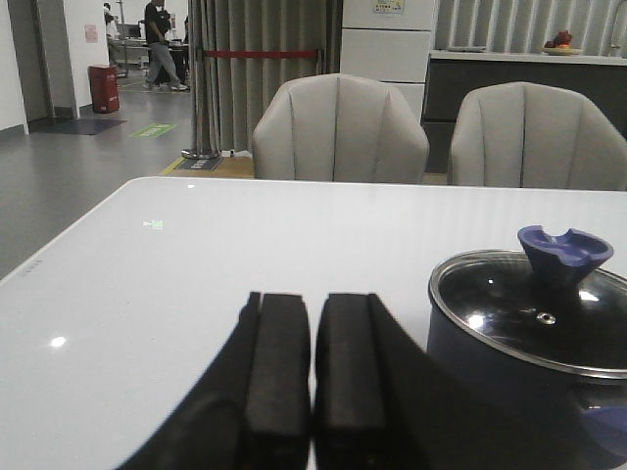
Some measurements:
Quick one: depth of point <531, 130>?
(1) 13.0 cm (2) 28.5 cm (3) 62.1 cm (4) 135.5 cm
(4)
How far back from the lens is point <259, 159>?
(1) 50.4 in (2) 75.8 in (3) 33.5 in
(1)
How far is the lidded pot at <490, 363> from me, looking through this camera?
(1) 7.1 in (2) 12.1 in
(2)
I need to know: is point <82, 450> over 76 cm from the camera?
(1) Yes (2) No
(2)
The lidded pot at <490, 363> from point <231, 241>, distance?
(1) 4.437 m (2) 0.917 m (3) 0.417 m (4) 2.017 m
(3)
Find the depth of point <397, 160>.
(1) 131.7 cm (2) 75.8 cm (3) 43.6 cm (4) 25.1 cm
(1)
